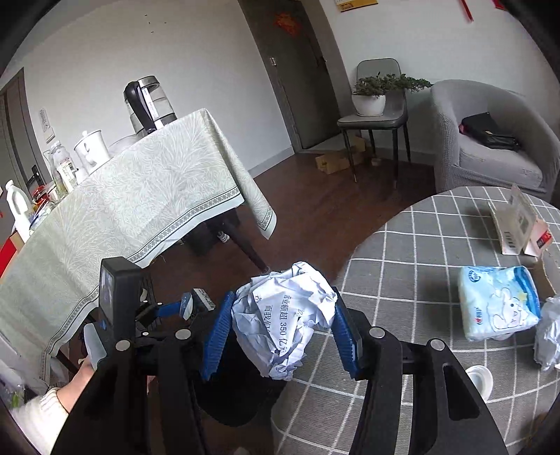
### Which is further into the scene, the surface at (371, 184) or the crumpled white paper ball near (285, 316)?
the surface at (371, 184)

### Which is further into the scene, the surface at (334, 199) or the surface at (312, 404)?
the surface at (334, 199)

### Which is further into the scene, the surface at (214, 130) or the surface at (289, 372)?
the surface at (214, 130)

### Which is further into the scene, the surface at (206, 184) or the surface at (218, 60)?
the surface at (218, 60)

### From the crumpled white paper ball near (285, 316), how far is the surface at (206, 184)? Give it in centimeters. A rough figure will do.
51cm

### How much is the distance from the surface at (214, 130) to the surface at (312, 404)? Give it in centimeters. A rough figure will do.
59cm

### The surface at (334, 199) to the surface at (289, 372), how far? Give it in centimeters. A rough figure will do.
128cm

